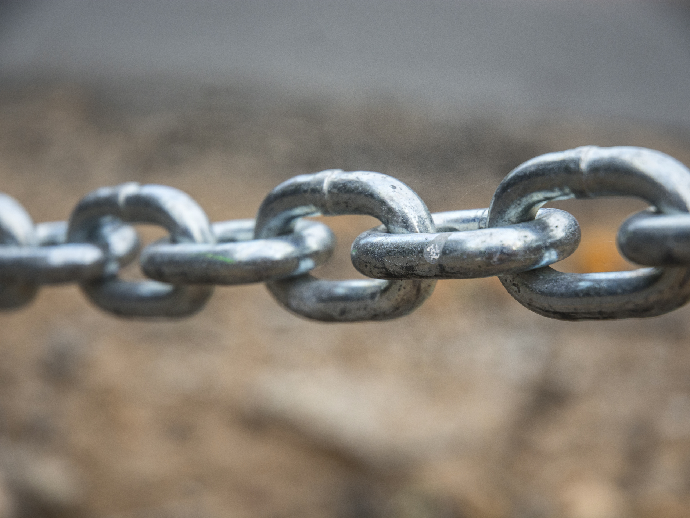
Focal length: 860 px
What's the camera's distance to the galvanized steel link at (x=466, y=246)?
15.0 centimeters
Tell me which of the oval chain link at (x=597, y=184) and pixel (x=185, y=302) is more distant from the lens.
pixel (x=185, y=302)
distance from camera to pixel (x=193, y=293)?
19.9 centimeters
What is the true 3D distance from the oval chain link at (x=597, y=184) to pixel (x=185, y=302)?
10.0 centimeters
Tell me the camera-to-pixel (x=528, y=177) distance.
15.5 centimeters
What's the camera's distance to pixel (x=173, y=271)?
18.6 centimeters
